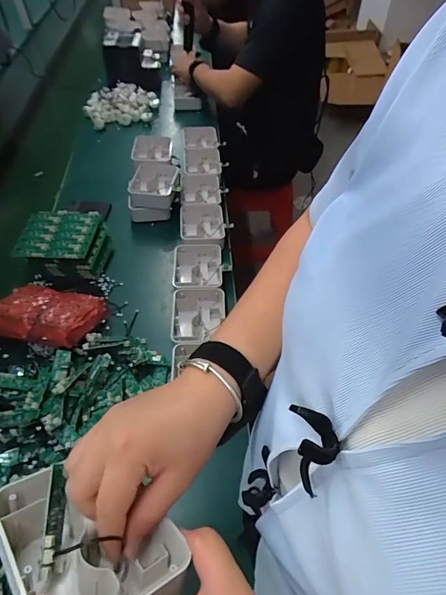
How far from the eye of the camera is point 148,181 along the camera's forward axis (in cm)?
92.2

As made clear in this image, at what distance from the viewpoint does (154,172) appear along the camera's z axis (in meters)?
0.945

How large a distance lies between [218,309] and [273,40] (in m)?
0.760

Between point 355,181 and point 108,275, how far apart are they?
643mm

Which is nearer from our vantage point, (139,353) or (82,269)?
(139,353)

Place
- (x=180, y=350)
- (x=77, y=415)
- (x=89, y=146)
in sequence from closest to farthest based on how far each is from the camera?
(x=77, y=415) < (x=180, y=350) < (x=89, y=146)

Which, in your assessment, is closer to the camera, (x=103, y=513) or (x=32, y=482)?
(x=103, y=513)

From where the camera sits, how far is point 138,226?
923 millimetres

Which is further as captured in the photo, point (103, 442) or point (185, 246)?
point (185, 246)

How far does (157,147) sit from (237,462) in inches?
33.14

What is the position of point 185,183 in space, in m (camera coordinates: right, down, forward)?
(-0.095, -0.290, 0.977)

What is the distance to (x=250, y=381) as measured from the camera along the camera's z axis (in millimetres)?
314

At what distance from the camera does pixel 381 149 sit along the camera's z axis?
0.765 ft

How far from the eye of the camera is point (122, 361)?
673mm

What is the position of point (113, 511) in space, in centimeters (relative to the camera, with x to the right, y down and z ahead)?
(-7.4, 14.4, 25.9)

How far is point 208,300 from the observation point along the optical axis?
0.764m

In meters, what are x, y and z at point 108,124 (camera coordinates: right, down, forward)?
(-0.359, -0.540, 1.207)

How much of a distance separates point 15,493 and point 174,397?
138mm

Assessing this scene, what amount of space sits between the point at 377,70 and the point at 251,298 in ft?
8.400

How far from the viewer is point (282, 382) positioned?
0.880 ft

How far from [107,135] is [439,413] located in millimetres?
1254

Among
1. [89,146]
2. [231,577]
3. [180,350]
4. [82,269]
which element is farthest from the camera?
[89,146]

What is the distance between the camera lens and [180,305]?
752 mm
